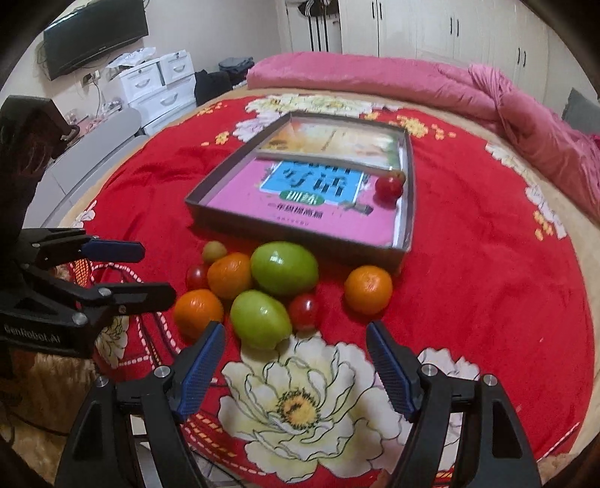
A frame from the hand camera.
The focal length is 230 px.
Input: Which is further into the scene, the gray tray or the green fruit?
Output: The gray tray.
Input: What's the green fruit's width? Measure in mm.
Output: 40 mm.
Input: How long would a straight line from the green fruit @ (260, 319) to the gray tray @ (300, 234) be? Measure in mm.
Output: 75 mm.
